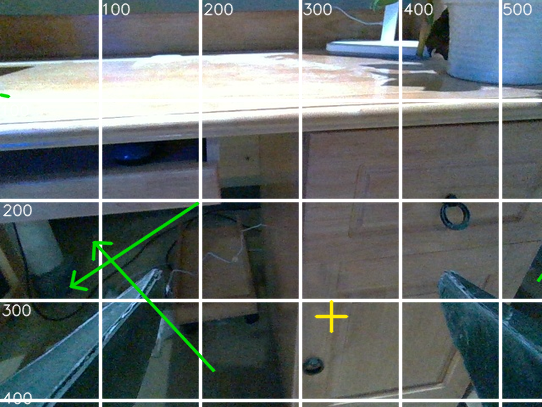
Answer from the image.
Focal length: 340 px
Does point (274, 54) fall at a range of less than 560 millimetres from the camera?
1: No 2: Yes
1: No
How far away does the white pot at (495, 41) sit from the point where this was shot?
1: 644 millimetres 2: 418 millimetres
2: 418 millimetres
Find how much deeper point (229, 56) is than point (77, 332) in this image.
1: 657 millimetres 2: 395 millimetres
1: 657 millimetres
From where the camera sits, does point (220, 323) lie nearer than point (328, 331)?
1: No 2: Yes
1: No
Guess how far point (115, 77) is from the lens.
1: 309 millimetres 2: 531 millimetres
2: 531 millimetres
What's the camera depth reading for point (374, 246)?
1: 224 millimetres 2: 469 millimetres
2: 469 millimetres
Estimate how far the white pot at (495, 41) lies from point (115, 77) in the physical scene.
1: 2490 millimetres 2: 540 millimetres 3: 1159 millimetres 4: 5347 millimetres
2: 540 millimetres
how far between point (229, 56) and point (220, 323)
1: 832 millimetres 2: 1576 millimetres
1: 832 millimetres
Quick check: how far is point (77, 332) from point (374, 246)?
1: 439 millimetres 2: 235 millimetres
1: 439 millimetres
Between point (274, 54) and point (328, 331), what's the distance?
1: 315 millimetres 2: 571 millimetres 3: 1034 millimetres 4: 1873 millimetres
2: 571 millimetres
